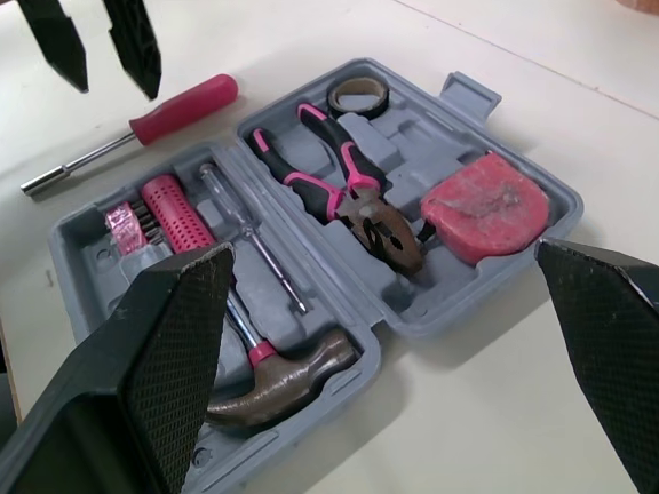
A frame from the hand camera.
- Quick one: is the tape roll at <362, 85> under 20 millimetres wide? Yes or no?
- no
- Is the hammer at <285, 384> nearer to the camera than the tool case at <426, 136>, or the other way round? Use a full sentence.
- Depth-wise, of the tool case at <426, 136> and the hammer at <285, 384>, the nearer is the hammer.
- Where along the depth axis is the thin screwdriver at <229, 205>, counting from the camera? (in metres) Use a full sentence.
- The camera sees the thin screwdriver at <229, 205> at a depth of 0.270 metres.
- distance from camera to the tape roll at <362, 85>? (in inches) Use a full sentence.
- Seen from the camera, the tape roll at <362, 85> lies at a depth of 12.9 inches.
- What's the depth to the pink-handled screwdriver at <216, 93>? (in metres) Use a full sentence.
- Along the camera's viewing axis, the pink-handled screwdriver at <216, 93> is 0.350 metres out.
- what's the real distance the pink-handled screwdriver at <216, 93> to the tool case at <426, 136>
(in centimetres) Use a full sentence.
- As the crow flies, the pink-handled screwdriver at <216, 93> to the tool case at <426, 136> is 17.3 centimetres.
